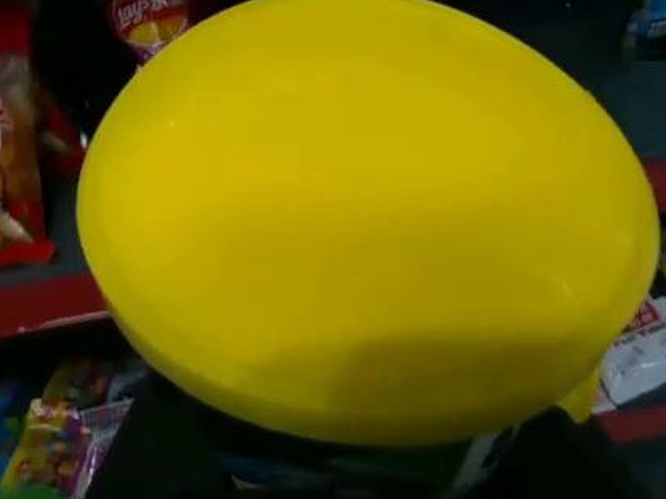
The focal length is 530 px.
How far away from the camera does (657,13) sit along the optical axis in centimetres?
52.7

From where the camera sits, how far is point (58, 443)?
0.743 metres

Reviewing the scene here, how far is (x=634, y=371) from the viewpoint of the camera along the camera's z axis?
726 mm

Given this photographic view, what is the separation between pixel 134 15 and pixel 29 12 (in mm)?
111

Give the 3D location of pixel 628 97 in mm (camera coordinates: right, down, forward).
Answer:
(272, -140, 504)

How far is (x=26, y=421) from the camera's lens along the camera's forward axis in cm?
77.5

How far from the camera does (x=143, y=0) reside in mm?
505

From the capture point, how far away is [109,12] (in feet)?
1.678

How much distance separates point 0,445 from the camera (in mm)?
774

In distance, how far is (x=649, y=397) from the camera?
2.343ft

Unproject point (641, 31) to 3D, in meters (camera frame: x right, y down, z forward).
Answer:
(0.303, -0.215, 0.542)

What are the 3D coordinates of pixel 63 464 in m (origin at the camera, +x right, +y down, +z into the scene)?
(-0.390, 0.313, 0.721)

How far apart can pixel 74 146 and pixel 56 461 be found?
1.545 ft

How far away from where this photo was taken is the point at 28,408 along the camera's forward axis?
810mm
